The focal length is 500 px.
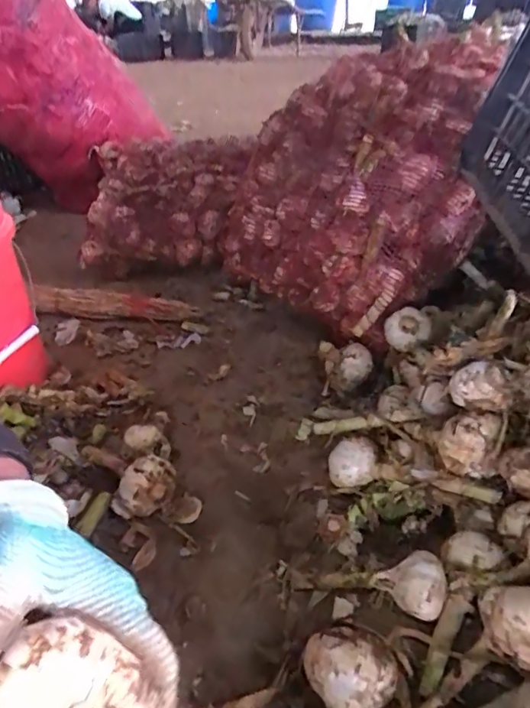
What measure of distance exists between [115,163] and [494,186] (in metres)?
0.751

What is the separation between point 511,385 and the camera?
391mm

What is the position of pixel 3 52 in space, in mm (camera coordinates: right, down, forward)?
(-490, -564, 932)

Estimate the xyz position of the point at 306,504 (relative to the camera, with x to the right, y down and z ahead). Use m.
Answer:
(0.041, 0.146, 0.486)

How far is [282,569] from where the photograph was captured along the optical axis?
428mm

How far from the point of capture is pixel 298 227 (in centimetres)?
68.6

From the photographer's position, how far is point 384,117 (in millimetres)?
621

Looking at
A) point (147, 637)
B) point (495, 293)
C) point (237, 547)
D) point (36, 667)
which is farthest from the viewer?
point (495, 293)

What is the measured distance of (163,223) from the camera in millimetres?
872

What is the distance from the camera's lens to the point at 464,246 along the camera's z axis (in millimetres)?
624

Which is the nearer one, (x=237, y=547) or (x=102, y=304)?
(x=237, y=547)

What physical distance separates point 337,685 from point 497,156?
22.66 inches

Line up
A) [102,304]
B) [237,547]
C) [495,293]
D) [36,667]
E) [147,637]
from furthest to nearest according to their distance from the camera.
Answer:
[102,304], [495,293], [237,547], [147,637], [36,667]

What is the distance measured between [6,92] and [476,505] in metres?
1.104

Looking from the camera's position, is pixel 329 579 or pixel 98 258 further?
pixel 98 258

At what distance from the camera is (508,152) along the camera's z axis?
0.582 meters

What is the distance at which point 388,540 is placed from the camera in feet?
1.455

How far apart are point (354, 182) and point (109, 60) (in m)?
0.804

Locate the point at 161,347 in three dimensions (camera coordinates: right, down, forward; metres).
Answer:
(-0.153, -0.010, 0.735)

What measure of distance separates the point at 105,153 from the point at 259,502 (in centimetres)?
87.5

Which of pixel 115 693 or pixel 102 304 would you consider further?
pixel 102 304

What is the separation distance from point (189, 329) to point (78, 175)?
1.919 feet

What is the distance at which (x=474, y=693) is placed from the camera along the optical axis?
0.345 meters
